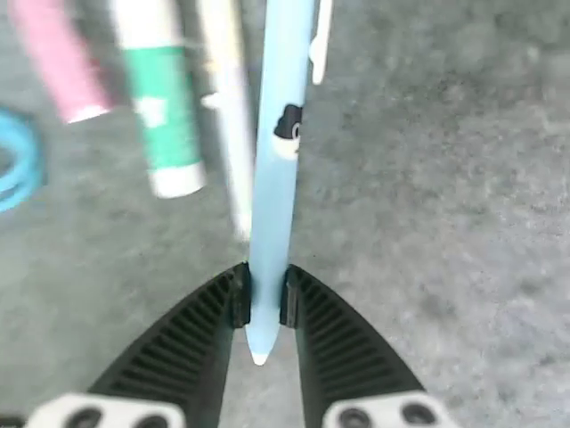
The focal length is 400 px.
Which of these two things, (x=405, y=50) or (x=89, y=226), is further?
(x=89, y=226)

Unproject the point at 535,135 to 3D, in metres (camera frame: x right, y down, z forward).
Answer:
(0.113, -0.036, 0.188)

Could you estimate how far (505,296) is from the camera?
0.729 ft

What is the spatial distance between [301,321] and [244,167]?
0.095m

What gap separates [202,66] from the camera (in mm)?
173

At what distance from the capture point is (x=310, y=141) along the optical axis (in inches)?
7.36

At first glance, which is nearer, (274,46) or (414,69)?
(274,46)

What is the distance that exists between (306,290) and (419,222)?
4.09 inches

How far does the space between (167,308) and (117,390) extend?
0.146m

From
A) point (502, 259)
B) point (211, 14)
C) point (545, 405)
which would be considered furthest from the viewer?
point (545, 405)

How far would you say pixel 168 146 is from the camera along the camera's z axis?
16.8cm

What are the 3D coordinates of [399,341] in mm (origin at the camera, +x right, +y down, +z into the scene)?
(61, 74, 233)

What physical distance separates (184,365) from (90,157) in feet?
0.444

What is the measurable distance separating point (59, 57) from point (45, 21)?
0.043ft

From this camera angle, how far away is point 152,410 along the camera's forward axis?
73mm

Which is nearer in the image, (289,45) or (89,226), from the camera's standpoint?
(289,45)

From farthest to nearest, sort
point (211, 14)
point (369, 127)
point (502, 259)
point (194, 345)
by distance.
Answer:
point (502, 259), point (369, 127), point (211, 14), point (194, 345)

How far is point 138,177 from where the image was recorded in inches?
7.55

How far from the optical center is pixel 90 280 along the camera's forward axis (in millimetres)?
212

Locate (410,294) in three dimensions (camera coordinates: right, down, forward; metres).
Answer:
(0.064, 0.044, 0.221)

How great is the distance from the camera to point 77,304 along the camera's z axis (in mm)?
217

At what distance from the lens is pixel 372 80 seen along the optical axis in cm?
17.7

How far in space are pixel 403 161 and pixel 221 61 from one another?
9.4cm
